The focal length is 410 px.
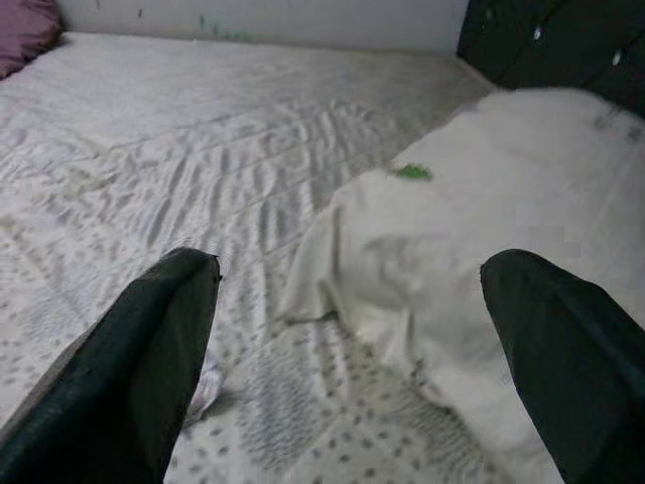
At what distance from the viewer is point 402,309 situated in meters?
0.386

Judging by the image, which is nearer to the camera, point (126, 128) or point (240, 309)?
point (240, 309)

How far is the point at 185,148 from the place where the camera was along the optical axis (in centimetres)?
71.1

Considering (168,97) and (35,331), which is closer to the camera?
(35,331)

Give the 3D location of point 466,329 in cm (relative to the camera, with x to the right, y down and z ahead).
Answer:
(12.6, 7.7, 35.1)

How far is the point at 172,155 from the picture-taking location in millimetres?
689

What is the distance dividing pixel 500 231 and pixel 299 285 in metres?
0.199

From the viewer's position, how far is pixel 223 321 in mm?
421

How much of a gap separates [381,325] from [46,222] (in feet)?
1.470

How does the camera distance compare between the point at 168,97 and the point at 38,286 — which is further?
the point at 168,97

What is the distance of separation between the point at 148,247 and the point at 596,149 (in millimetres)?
532

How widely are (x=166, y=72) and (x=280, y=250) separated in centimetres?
73.9

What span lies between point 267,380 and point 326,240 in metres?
0.144

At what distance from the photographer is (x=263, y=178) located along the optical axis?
653 millimetres

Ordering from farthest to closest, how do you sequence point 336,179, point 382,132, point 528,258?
point 382,132, point 336,179, point 528,258

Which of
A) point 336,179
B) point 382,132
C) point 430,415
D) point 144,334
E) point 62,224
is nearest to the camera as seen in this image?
point 144,334

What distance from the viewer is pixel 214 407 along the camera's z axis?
34.6cm

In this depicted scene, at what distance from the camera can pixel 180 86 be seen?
3.109ft

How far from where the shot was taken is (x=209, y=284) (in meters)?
0.097

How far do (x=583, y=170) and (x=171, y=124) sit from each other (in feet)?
2.255

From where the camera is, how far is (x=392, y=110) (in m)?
0.930

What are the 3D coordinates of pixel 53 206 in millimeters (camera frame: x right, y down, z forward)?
(-365, -46, 557)

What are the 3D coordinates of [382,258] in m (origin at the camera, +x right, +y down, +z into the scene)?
(0.058, 0.018, 0.383)
